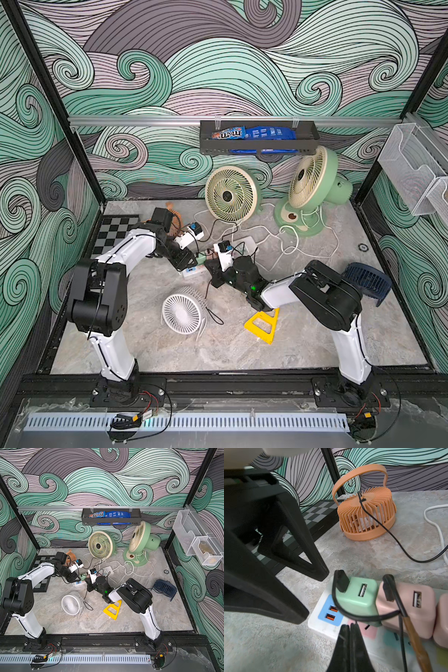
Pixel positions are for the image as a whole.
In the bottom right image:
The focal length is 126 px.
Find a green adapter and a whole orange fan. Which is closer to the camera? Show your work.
Green adapter: pixel (356, 601), depth ≈ 10.9 cm
Whole orange fan: pixel (365, 517), depth ≈ 27.6 cm
Depths: 10.9 < 27.6
Answer: green adapter
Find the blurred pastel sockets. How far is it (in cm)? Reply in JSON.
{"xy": [368, 632], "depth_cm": 13.0}
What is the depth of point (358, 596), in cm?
11.1
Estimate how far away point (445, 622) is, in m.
0.080
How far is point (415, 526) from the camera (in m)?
0.276
